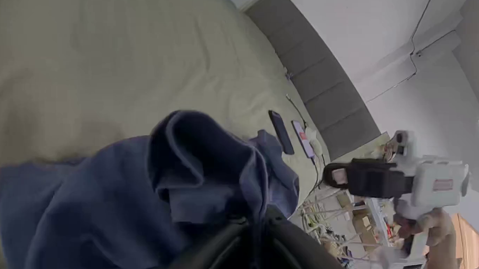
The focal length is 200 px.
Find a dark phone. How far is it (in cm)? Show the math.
Pixel: (276, 118)
Edge pixels: (273, 111), (289, 154)
Size in pixels = √((289 − 273)² + (154 − 111)²) = 46 px
Actual size ≈ 14.9 cm
Distance = focal length × actual size ÷ size in pixels = 200 × 14.9 ÷ 46 = 64.8 cm
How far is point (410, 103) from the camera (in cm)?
448.5
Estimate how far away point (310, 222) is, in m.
1.601
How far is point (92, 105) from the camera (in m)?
0.159
